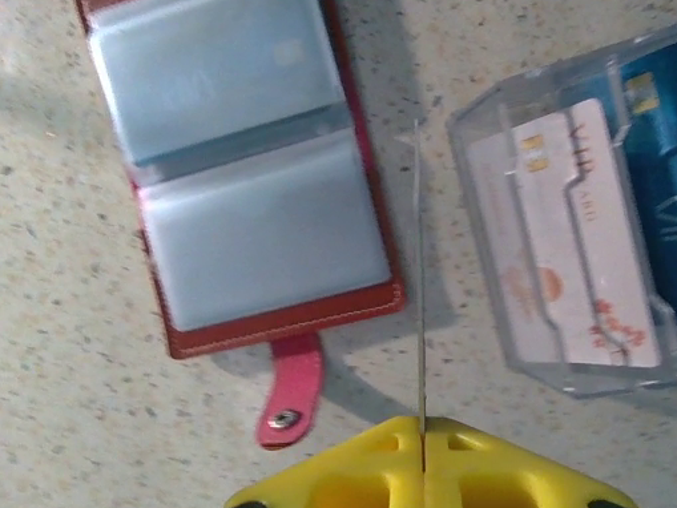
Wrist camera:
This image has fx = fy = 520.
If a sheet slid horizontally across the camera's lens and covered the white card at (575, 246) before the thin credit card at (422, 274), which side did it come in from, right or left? right
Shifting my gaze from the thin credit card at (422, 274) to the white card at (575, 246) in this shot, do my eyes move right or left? right
